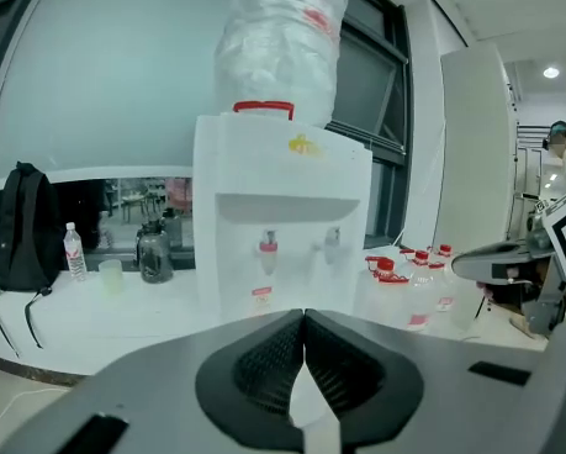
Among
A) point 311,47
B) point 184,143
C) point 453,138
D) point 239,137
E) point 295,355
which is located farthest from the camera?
point 453,138

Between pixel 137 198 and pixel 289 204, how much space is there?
0.933 meters

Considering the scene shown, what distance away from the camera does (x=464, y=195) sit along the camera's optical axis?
0.806m

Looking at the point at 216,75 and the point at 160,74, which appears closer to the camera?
the point at 216,75

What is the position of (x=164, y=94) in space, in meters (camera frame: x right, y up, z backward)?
(-0.520, 0.554, -0.624)

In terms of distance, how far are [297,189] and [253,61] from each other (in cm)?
22.3

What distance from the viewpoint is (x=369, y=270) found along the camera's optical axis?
0.681m

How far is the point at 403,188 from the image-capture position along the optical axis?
1.181 m

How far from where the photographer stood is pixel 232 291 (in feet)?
0.934

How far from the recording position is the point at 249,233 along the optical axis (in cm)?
27.8

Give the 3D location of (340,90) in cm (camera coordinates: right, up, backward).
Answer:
(35.0, 85.5, -96.1)

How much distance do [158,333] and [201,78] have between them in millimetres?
998

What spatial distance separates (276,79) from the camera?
0.242 meters

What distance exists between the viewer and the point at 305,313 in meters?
0.102

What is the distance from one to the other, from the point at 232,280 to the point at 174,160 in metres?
0.687

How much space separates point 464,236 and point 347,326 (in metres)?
1.272

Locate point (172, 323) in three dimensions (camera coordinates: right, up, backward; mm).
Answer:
(-342, -297, -503)

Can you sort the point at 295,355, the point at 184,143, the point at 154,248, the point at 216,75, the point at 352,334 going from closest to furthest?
1. the point at 352,334
2. the point at 295,355
3. the point at 216,75
4. the point at 154,248
5. the point at 184,143

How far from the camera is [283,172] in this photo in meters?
0.239

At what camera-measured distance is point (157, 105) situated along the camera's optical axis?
0.627 m

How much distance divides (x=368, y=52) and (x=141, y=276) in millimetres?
1877

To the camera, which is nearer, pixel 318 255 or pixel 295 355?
pixel 295 355

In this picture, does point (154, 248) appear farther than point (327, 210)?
Yes
